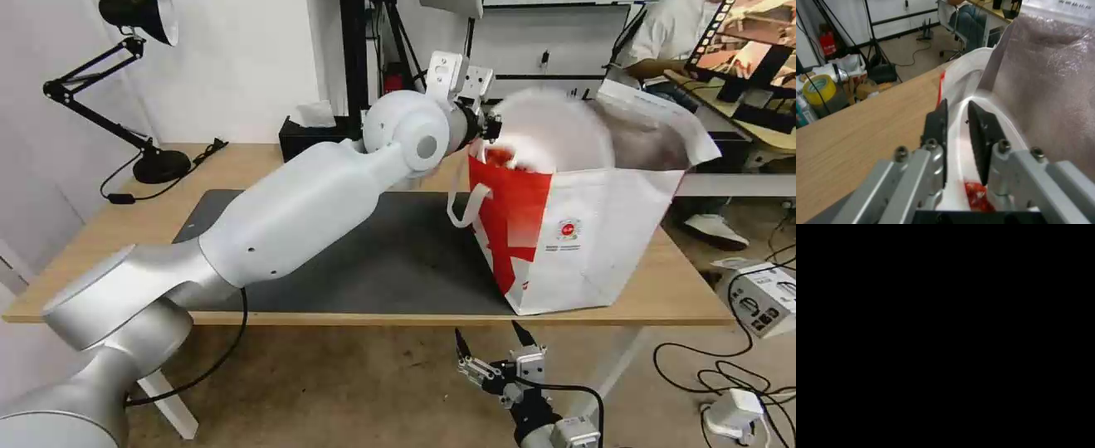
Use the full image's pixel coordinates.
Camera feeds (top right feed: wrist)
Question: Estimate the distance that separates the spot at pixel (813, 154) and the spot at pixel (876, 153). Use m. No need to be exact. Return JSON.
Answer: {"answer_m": 0.18}

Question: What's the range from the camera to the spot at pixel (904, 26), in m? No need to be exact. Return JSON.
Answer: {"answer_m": 2.81}

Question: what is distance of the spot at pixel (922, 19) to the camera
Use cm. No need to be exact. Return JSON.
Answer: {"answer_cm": 292}

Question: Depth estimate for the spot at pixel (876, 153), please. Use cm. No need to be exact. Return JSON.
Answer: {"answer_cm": 44}

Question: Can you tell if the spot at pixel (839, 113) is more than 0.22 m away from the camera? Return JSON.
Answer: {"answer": true}

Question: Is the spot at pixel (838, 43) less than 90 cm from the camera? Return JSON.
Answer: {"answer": false}

